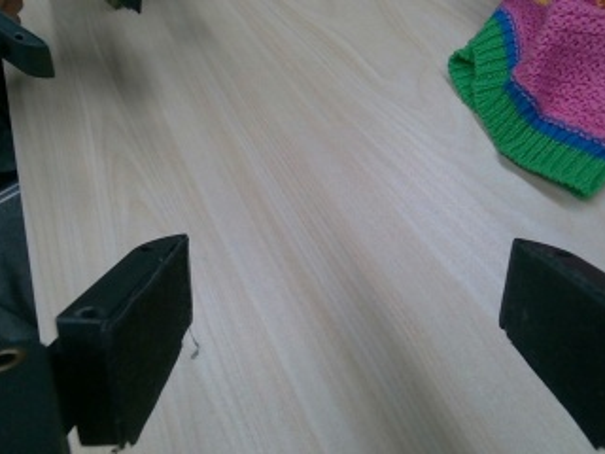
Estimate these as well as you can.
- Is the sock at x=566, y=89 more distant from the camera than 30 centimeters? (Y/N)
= N
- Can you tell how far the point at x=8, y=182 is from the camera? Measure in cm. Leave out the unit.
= 131.5
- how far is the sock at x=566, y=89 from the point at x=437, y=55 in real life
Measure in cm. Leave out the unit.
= 7.4
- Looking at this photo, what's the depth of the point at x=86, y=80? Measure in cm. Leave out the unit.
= 31.1
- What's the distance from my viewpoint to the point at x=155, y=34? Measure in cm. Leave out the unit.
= 31.5
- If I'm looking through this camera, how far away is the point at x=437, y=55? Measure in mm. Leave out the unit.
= 230
